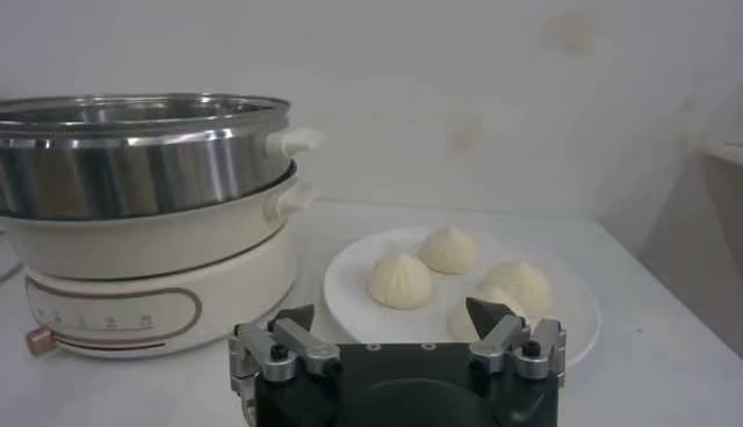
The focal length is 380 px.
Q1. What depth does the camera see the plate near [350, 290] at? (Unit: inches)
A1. 18.3 inches

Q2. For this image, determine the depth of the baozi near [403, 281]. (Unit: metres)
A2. 0.452 metres

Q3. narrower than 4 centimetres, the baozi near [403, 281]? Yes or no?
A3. No

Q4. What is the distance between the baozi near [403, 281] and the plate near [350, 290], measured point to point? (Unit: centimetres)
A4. 6.6 centimetres

